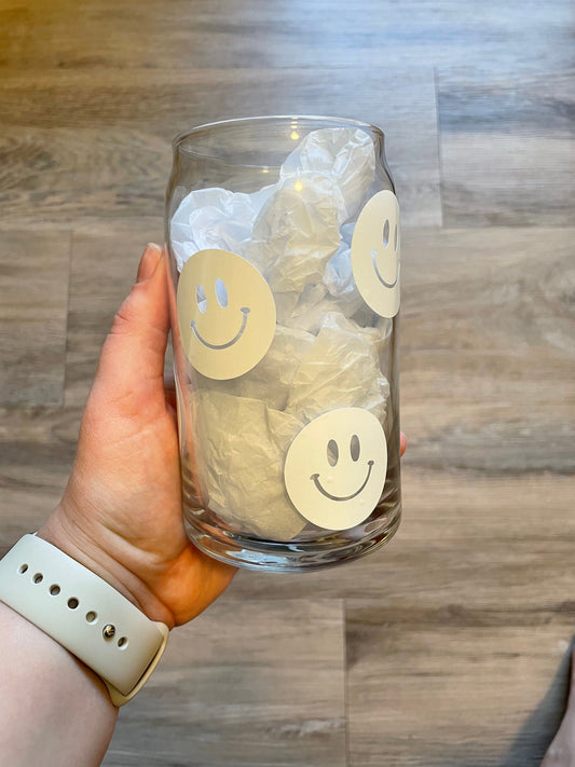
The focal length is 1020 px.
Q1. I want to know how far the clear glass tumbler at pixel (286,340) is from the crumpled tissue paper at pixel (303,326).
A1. 0.7 centimetres

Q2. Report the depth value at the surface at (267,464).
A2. 30.8 centimetres

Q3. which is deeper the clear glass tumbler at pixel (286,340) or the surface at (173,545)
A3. the surface at (173,545)

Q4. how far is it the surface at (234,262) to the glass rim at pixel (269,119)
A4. 4.7 centimetres

